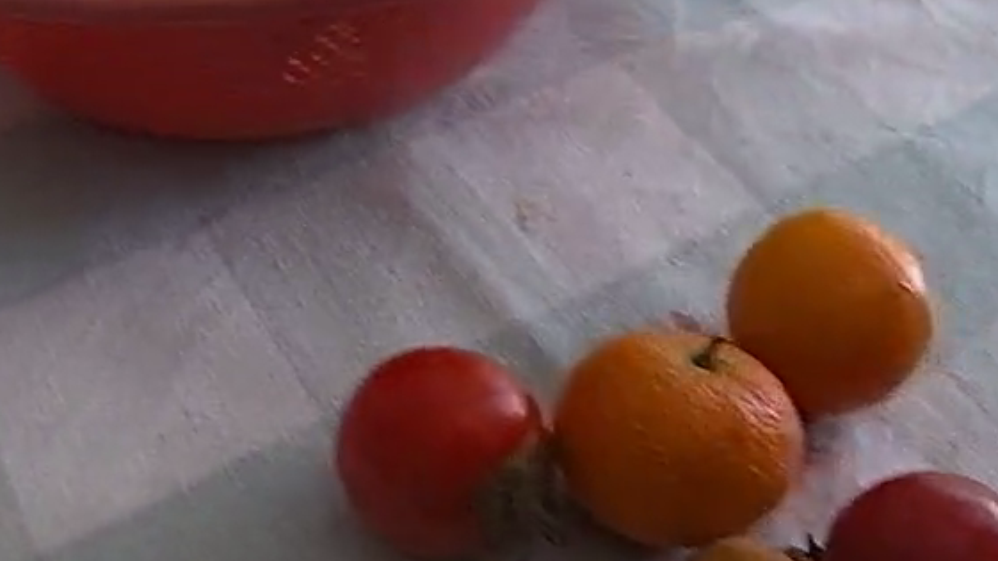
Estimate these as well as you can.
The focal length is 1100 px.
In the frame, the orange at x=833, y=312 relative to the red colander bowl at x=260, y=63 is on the right.
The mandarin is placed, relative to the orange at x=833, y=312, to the left in this shot.
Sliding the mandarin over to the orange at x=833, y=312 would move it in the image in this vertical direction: up.
